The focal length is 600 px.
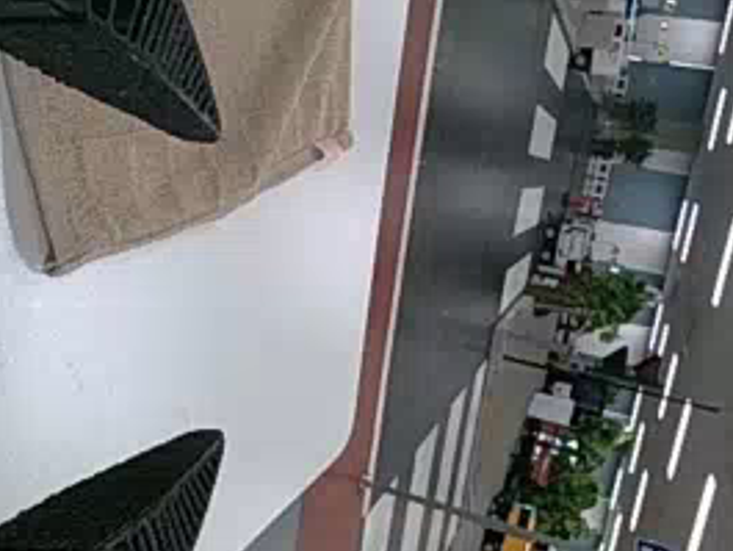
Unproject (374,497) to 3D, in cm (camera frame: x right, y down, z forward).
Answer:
(6.2, 137.9, 375.5)

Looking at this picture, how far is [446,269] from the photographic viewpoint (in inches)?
169.95

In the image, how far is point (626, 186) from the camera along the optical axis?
45.567 ft

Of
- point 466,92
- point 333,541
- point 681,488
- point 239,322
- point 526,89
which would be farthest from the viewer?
point 681,488

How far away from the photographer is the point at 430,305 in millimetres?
4079

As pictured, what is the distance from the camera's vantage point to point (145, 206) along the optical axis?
1.153ft

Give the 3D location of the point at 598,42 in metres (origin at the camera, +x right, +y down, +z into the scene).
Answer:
(3.115, -3.130, 7.708)

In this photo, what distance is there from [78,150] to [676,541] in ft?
28.169

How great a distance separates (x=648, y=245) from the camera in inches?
549.06

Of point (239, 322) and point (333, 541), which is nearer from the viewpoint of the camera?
point (239, 322)

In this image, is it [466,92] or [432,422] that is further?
[432,422]

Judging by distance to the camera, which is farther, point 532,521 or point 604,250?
point 604,250

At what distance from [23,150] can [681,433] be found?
30.623 feet

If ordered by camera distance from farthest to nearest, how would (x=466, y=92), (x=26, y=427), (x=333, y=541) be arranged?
(x=466, y=92) > (x=333, y=541) > (x=26, y=427)

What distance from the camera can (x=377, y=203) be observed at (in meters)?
0.680

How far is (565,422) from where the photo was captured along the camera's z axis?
473.28 inches

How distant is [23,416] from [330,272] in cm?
32.1

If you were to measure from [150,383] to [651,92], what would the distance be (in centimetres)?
1502.1

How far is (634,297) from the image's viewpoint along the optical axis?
9.046 m

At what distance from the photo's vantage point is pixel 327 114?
514mm

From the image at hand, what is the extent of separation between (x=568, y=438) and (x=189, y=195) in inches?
533.93

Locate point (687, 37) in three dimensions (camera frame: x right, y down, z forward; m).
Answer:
(6.943, -5.189, 12.157)

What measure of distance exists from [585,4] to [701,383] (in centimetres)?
512.8
